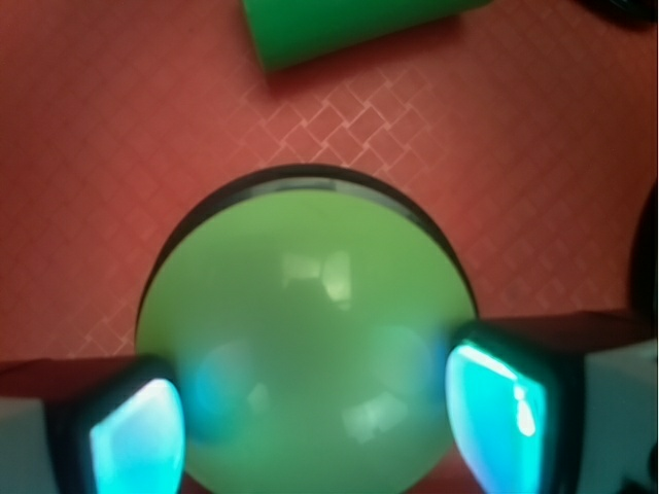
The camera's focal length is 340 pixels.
What's the range from the camera to the dome near 309,340?
0.066 m.

What's the z-distance of the surface at 20,282 from the camera?
About 0.097 m.

What's the straight distance from the surface at 20,282 over to the dome near 309,340?
Looks like 0.094 m.

Work out how far the surface at 376,250 is from the camera's viewpoint.
About 0.064 m from the camera.

